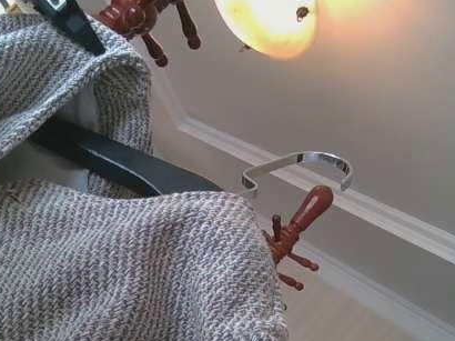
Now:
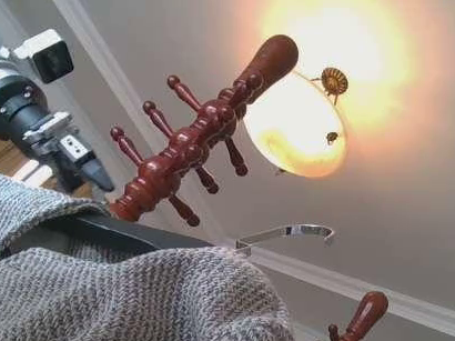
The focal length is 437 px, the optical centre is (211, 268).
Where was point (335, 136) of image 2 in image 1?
[306, 11]
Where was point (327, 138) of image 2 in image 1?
[298, 13]
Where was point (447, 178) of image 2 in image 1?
[414, 73]
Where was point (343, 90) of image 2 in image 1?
out of view
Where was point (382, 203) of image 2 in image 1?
[346, 94]
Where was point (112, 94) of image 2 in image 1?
out of view
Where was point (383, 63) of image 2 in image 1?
out of view
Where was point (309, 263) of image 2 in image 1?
[267, 152]
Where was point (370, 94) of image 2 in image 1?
out of view
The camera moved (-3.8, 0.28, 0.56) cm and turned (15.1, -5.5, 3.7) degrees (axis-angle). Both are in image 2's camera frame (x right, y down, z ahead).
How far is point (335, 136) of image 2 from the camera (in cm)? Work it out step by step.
In image 1: (306, 11)
Lens distortion: small
With the camera's turn undone = (306, 11) rotated by (-15.1, 5.5, -3.7) degrees = (326, 138)
Shift in x = 326 - 335 = -9 px, too small to triangulate
Estimated depth ≈ 178.5 cm
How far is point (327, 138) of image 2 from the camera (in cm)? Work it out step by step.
In image 1: (298, 13)
Lens distortion: small
With the camera's turn undone = (298, 13) rotated by (-15.1, 5.5, -3.7) degrees = (319, 140)
Shift in x = 319 - 327 = -8 px, too small to triangulate
Estimated depth ≈ 181.3 cm
